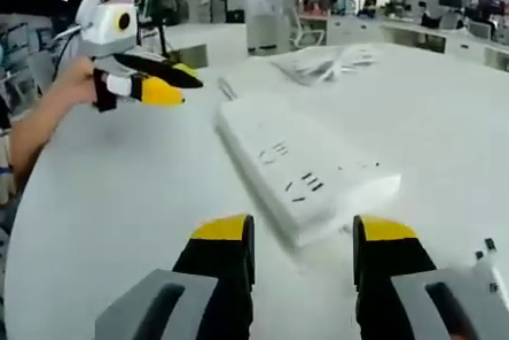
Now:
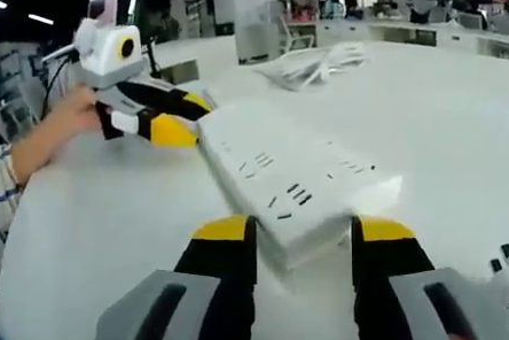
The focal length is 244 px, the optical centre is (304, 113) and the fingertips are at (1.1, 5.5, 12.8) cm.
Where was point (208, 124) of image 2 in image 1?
[229, 112]
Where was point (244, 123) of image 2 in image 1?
[264, 115]
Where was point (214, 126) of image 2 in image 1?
[235, 115]
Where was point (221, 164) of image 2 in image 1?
[242, 150]
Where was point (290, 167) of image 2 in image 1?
[304, 157]
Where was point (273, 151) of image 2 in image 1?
[288, 142]
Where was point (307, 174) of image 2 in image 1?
[320, 164]
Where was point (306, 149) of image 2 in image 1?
[317, 143]
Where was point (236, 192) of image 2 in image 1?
[255, 176]
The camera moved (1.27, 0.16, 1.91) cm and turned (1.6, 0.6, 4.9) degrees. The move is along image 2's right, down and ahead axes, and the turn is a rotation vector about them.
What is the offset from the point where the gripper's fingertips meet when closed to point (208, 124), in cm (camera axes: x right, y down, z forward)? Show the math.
Same point in image 1: (229, 112)
Lens distortion: too large to triangulate
Depth ≈ 24.2 cm
Right of the camera ≈ -10.1 cm
Down from the camera ≈ 1.2 cm
From the fingertips = (right, down, depth) - fingertips = (-10.1, 1.2, 24.2) - (1.1, 5.5, 12.8) = (-11.2, -4.3, 11.4) cm
Between the fingers? no
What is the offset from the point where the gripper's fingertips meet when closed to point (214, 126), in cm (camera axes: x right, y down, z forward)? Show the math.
Same point in image 1: (235, 115)
Lens distortion: small
Corrected for the turn = (235, 115) rotated by (-1.6, -0.6, -4.9) degrees = (233, 128)
Shift in x = 233 - 214 = 19 px
Pixels from centre = 233 - 304 = -71 px
Depth = (focal length * move right - pixels from centre * move ahead) / shift = (244 * 1.27 - (-71) * 1.91) / 19 = (309.88 - (-135.61)) / 19 = 445.49 / 19 = 23.4 cm
Right of the camera ≈ -9.1 cm
Down from the camera ≈ 1.3 cm
From the fingertips = (right, down, depth) - fingertips = (-9.1, 1.3, 23.4) - (1.1, 5.5, 12.8) = (-10.2, -4.2, 10.6) cm
Between the fingers? no
